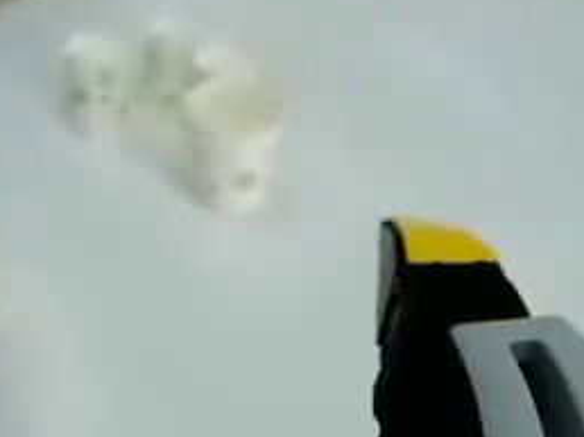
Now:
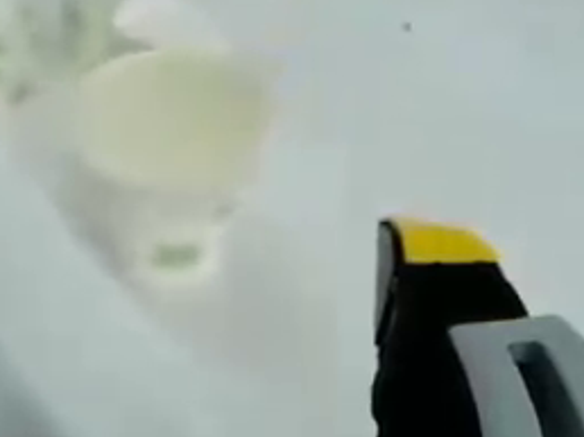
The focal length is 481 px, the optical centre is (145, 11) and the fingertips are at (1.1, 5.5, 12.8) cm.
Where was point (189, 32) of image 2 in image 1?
[233, 67]
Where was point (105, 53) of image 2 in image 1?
[183, 83]
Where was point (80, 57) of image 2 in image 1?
[160, 87]
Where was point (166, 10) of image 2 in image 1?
[225, 54]
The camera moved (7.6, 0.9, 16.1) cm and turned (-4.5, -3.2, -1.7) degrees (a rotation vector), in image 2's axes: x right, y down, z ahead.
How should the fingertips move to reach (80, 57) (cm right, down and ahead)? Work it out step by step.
Match in image 1: (160, 87)
Lens distortion: small
Corrected for the turn = (160, 87) rotated by (4.5, 3.2, 1.7) degrees = (185, 50)
Parallax in x = 185 - 80 = 105 px
Pixels from centre = 185 - 145 = 40 px
Depth = (focal length * move right - pixels from centre * move ahead) / parallax = (481 * 7.6 - 40 * 16.1) / 105 = (3655.6 - 644) / 105 = 3011.6 / 105 = 28.7 cm
Right of the camera = (x - centre x) * depth / focal length = (80 - 145) * 28.7 / 481 = -3.9 cm
Down from the camera = (y - centre y) * depth / focal length = (57 - 11) * 28.7 / 481 = 2.7 cm
Offset = (right, down, depth) - fingertips = (-3.9, 2.7, 28.7) - (1.1, 5.5, 12.8) = (-5.0, -2.8, 15.9) cm
Would the fingertips close on that exact spot? no
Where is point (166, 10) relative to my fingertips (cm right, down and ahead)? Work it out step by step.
Match in image 1: (225, 54)
Lens distortion: small
Corrected for the turn = (225, 54) rotated by (4.5, 3.2, 1.7) degrees = (252, 19)
Parallax in x = 252 - 166 = 86 px
Pixels from centre = 252 - 145 = 107 px
Depth = (focal length * move right - pixels from centre * move ahead) / parallax = (481 * 7.6 - 107 * 16.1) / 86 = (3655.6 - 1722.7) / 86 = 1932.9 / 86 = 22.5 cm
Right of the camera = (x - centre x) * depth / focal length = (166 - 145) * 22.5 / 481 = 1.0 cm
Down from the camera = (y - centre y) * depth / focal length = (10 - 11) * 22.5 / 481 = 0.0 cm
Offset = (right, down, depth) - fingertips = (1.0, 0.0, 22.5) - (1.1, 5.5, 12.8) = (-0.1, -5.5, 9.7) cm
Would the fingertips close on that exact spot? no
